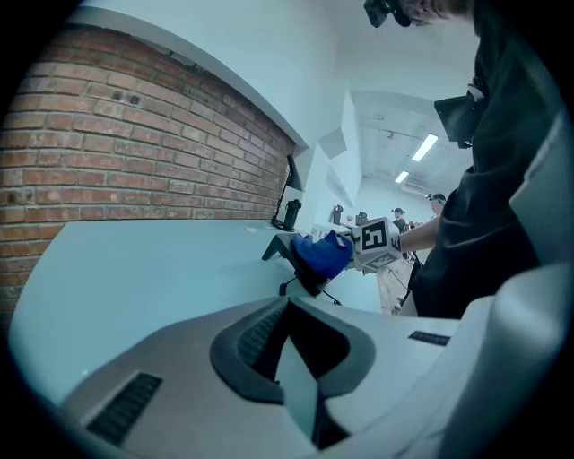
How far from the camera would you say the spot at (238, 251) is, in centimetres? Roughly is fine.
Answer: about 42 centimetres
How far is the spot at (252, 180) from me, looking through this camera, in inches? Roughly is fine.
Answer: about 32 inches
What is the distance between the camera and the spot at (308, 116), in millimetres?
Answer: about 809 millimetres
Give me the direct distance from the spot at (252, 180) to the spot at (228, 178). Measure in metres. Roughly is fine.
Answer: about 0.18 metres
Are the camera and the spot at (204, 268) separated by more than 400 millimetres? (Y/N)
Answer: N
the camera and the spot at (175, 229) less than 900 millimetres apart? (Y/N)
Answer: Y
